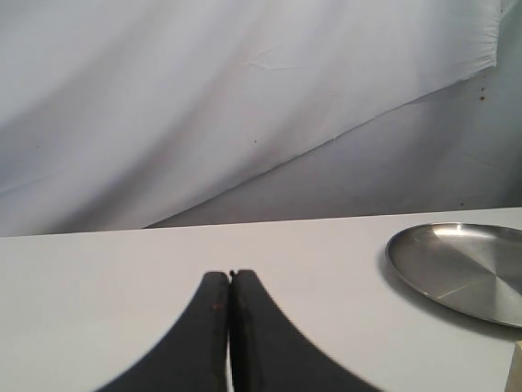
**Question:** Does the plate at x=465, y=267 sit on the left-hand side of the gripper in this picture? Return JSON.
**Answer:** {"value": false}

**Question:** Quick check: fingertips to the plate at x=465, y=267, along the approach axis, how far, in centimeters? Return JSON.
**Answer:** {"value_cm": 29.3}

